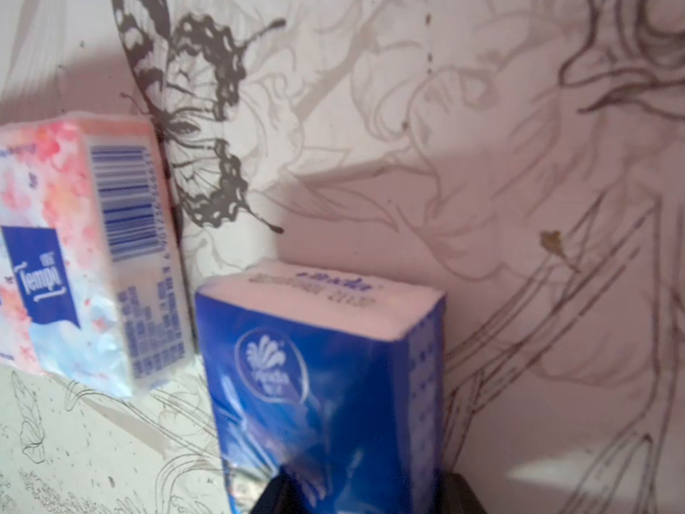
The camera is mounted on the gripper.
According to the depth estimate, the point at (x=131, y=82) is 126 mm from the camera.
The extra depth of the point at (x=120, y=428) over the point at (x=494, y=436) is 98 mm.
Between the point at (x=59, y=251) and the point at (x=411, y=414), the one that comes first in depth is the point at (x=411, y=414).
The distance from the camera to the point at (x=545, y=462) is 81 mm.
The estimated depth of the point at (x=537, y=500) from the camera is 83 mm.
